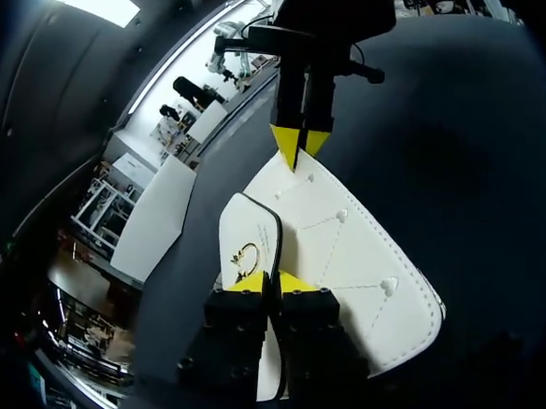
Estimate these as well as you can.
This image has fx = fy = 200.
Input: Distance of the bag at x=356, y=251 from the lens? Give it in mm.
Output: About 97 mm
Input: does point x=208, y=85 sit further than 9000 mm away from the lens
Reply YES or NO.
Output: NO
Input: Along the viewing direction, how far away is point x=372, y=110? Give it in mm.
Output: About 228 mm
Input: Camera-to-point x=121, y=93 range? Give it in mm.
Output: About 3290 mm
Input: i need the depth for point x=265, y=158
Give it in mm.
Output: About 381 mm
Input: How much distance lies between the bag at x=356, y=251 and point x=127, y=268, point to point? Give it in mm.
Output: About 701 mm
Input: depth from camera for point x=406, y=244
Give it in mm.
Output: About 120 mm
